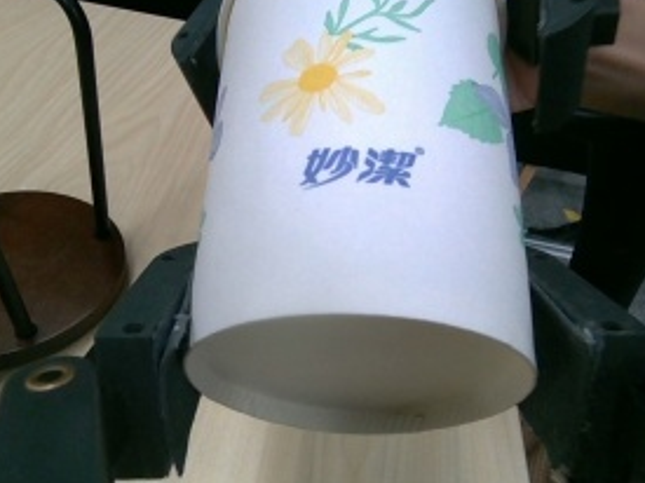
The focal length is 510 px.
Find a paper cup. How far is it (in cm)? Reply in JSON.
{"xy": [360, 334], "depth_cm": 5.7}
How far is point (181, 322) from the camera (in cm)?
7.1
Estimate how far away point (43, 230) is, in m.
0.251
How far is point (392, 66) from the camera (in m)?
0.067
